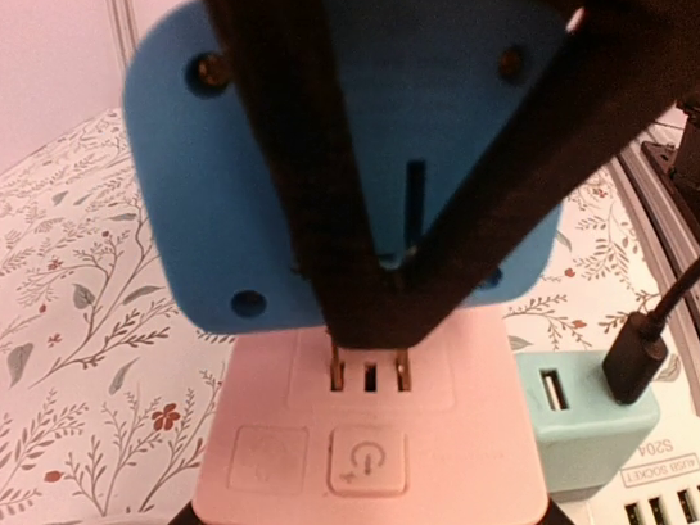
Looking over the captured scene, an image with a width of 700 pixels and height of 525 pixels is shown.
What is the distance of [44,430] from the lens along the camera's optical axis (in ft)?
0.547

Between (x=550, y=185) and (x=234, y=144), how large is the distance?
0.040 metres

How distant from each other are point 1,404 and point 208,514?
205 mm

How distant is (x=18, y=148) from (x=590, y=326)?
673 mm

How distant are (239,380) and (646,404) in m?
0.091

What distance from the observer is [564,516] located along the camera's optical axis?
0.067 m

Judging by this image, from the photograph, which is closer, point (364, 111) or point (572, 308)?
point (364, 111)

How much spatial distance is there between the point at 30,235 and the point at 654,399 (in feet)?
1.397

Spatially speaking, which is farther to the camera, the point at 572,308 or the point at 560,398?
the point at 572,308

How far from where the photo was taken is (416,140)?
0.178 ft

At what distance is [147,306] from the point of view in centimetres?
23.7

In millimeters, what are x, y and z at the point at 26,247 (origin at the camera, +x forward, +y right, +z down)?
(300, -272, -14)

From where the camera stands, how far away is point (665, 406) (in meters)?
0.159

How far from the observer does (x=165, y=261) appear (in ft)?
0.204

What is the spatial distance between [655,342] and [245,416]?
0.085 metres

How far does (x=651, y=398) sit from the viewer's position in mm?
83

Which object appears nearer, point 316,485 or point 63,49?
point 316,485

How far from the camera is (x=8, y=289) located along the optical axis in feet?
0.840

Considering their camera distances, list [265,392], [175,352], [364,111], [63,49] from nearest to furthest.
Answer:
[364,111] < [265,392] < [175,352] < [63,49]

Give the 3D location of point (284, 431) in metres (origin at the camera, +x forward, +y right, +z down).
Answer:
(0.072, -0.012, 0.029)

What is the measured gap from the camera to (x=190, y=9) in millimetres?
42

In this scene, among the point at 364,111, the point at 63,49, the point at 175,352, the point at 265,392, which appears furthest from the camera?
the point at 63,49

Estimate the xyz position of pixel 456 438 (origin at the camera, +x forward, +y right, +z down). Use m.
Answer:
(0.068, 0.018, 0.029)
